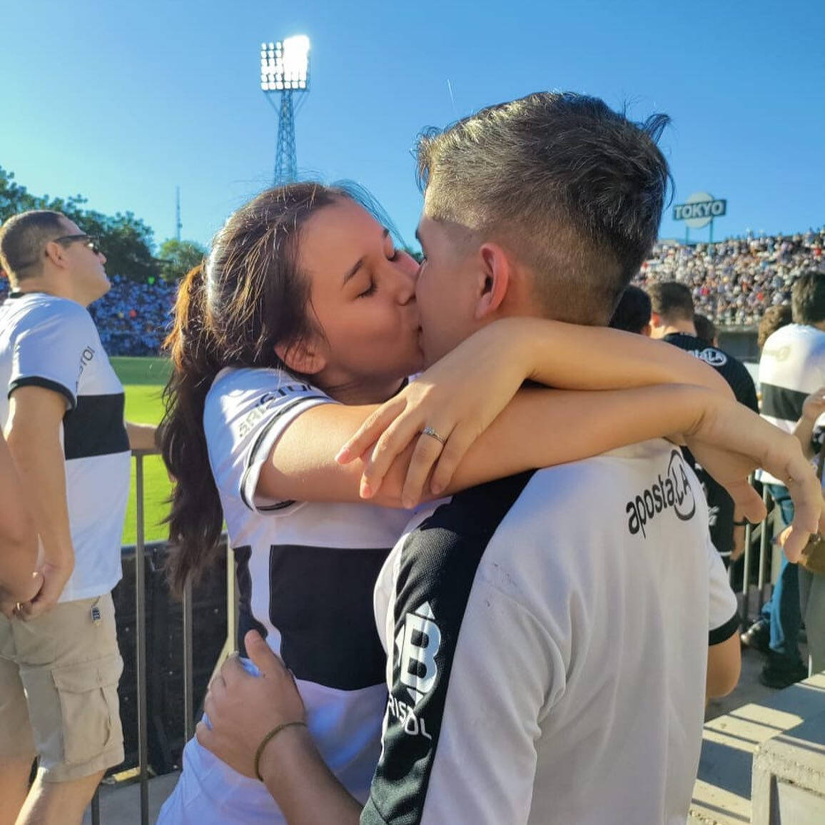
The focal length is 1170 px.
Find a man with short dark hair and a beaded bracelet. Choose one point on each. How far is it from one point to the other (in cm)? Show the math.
Man with short dark hair: pixel (736, 377), depth ≈ 310.3 cm
Beaded bracelet: pixel (266, 742), depth ≈ 116.7 cm
Offset in the image plane ≈ 109.2 cm
Depth offset = 310.3 - 116.7 = 193.6 cm
Distance = sqrt(offset in the image plane^2 + depth offset^2) = sqrt(109.2^2 + 193.6^2) = 222.3 cm
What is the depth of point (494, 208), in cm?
113.4
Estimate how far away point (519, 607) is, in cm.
97.9
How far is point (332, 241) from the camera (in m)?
1.305
